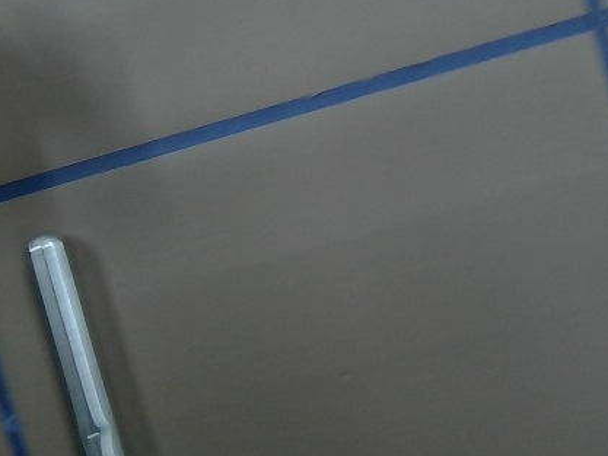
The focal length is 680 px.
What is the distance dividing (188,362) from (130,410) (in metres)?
0.046

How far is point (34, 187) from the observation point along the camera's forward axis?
15.88 inches

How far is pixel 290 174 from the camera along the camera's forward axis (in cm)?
38.9

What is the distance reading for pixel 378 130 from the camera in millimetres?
383

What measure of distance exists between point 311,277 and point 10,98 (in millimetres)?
205

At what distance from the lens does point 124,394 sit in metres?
0.406

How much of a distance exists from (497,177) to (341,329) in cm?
12.4

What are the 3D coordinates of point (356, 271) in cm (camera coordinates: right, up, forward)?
(3.0, -2.5, 38.9)

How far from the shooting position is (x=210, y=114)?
1.284ft

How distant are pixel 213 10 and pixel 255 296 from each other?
0.166m

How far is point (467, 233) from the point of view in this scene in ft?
1.254

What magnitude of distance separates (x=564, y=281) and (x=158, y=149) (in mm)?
244

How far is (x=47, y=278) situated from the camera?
1.282 ft

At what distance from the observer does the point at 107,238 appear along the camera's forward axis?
401mm

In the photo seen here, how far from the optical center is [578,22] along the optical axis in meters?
0.370

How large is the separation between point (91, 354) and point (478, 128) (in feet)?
0.836

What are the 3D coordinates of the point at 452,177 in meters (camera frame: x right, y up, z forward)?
(0.084, 0.029, 0.381)

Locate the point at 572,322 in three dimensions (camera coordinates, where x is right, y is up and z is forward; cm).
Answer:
(15.2, -5.4, 38.0)

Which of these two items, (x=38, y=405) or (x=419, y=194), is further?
(x=38, y=405)
